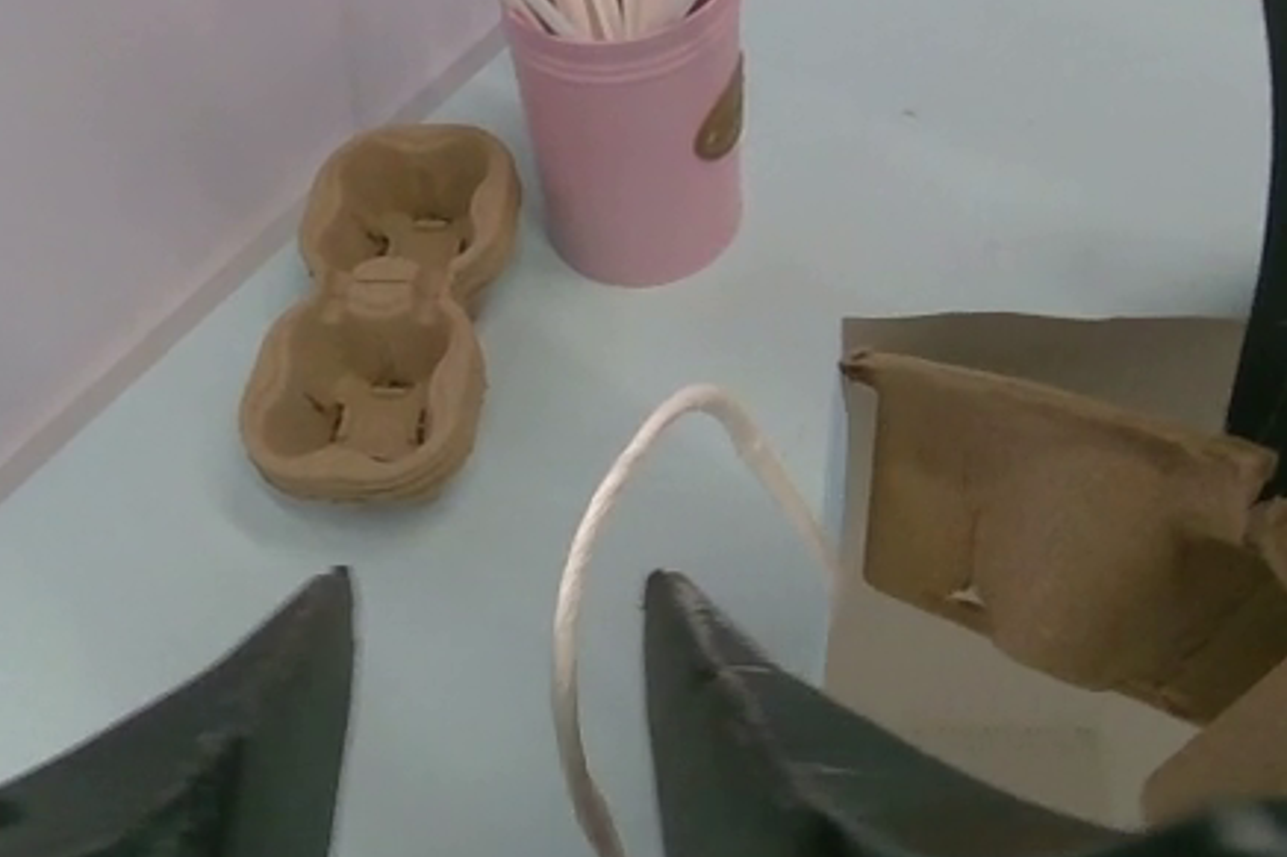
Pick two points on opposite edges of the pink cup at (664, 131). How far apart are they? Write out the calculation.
Actual size ≈ 9.6 cm
Edge pixels: (537, 158), (739, 116)
Size in pixels = √((739 − 537)² + (158 − 116)²) = 206 px
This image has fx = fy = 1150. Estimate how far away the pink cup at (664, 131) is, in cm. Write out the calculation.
Depth = focal length × actual size ÷ size in pixels = 1150 × 9.6 ÷ 206 = 53.6 cm
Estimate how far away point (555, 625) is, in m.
0.506
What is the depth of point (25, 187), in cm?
55.6
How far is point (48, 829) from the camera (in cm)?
7.2
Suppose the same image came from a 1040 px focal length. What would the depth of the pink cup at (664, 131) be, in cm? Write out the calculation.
Depth = focal length × actual size ÷ size in pixels = 1040 × 9.6 ÷ 206 = 48.5 cm
